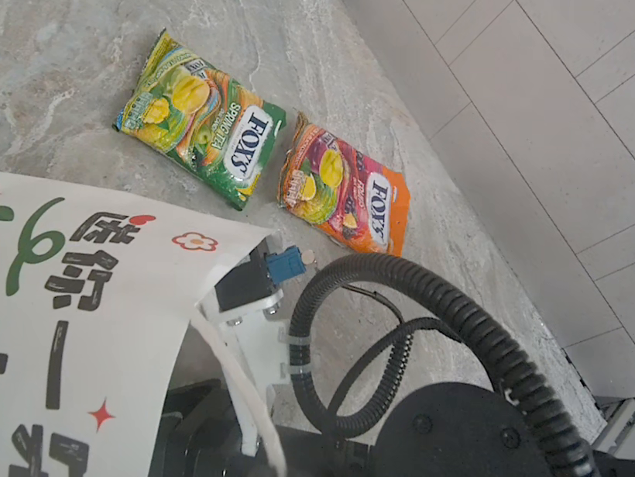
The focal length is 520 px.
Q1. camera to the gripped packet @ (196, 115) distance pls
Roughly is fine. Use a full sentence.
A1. From the viewpoint of this photo, the gripped packet @ (196, 115) is 53cm away.

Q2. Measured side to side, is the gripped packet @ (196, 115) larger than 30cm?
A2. No

